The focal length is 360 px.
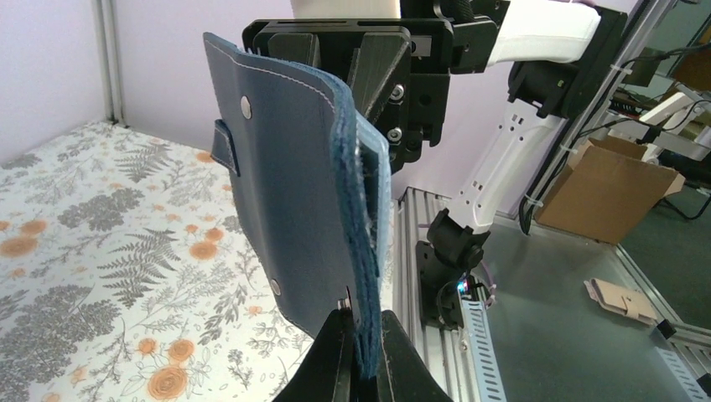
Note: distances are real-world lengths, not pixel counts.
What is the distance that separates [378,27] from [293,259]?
0.109m

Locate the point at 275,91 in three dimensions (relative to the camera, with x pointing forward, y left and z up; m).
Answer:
(0.091, 0.020, 0.027)

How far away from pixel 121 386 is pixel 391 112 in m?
0.430

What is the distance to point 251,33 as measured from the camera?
0.571 ft

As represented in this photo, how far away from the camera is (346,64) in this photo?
0.535 ft

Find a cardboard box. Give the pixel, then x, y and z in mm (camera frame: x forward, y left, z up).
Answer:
(604,193), at (850, -584, 16)

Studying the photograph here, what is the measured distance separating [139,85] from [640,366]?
1.147 meters

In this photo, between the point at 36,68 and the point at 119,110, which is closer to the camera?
the point at 36,68

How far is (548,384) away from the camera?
0.537 meters

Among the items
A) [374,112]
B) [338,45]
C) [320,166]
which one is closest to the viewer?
[320,166]

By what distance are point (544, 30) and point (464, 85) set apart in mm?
440

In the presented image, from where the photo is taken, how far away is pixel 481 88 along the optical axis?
770mm

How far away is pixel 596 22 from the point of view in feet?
1.253

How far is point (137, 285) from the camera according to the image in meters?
0.499

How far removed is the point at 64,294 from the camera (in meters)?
0.459

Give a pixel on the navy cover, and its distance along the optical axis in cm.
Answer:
[284, 184], 10.4 cm

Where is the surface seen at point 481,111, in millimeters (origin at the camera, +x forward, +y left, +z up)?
(798, -275, 194)

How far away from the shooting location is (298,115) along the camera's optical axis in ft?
0.285

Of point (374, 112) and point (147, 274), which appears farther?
point (147, 274)
